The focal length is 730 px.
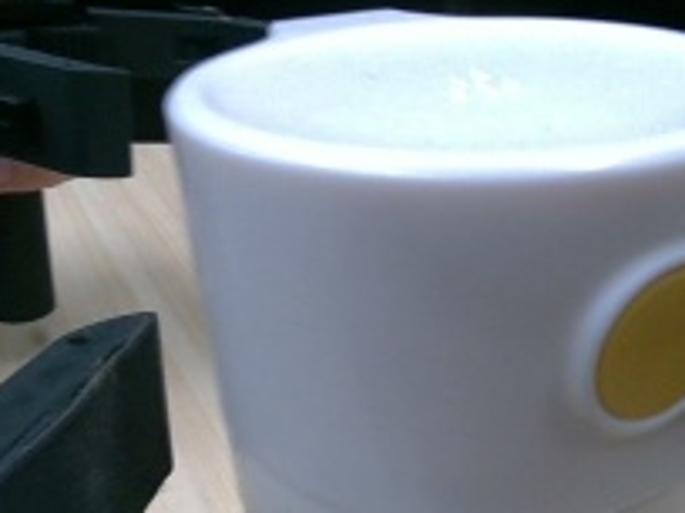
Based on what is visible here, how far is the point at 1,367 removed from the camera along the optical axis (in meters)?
0.28

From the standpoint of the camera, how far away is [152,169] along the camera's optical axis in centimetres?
45.9

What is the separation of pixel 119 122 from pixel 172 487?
0.10 metres

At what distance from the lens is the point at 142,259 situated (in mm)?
348

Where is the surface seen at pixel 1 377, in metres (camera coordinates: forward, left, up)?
(0.271, 0.122, -0.044)

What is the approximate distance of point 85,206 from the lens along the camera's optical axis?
1.363 ft

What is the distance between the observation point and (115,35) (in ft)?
0.80

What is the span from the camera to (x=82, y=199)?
1.388 feet

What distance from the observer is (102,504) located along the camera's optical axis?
0.264 feet

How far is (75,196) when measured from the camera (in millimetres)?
432

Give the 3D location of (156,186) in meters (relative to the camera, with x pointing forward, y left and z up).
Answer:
(0.434, 0.106, 0.040)

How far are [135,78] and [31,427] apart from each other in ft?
0.67
